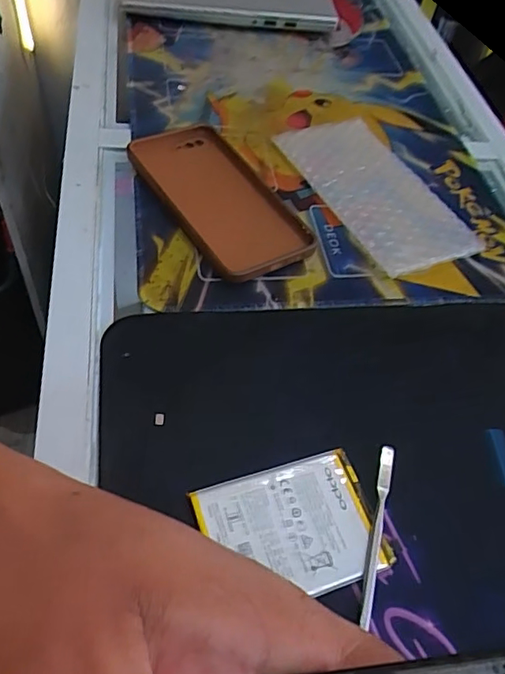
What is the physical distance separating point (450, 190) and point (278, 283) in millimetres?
186

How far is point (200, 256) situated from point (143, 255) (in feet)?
0.12

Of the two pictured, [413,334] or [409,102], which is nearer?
[413,334]

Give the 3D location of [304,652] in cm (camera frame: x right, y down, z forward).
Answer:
(1.0, 6.4, 10.9)

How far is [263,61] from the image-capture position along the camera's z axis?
0.51m

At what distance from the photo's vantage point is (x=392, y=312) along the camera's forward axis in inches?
14.06

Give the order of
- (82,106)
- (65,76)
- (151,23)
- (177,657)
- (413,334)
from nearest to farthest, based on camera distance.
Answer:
(177,657)
(413,334)
(82,106)
(151,23)
(65,76)

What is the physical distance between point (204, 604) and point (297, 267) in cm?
28.3

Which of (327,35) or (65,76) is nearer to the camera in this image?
(327,35)

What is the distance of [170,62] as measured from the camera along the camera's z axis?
1.622ft

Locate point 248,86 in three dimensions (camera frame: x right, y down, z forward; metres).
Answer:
(-0.004, -0.227, 0.488)

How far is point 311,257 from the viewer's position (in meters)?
0.37

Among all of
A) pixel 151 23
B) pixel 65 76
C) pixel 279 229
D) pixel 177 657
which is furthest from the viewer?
pixel 65 76

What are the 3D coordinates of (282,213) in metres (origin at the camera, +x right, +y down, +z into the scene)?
(0.022, -0.093, 0.403)

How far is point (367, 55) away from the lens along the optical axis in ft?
1.82

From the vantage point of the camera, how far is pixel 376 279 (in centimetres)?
37.1

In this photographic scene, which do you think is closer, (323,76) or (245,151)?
(245,151)

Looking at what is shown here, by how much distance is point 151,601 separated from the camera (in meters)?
0.10

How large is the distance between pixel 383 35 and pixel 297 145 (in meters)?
0.24

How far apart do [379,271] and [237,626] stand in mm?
299

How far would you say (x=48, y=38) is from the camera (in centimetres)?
113.2

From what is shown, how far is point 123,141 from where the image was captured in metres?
0.43

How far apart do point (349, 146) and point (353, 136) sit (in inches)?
0.68
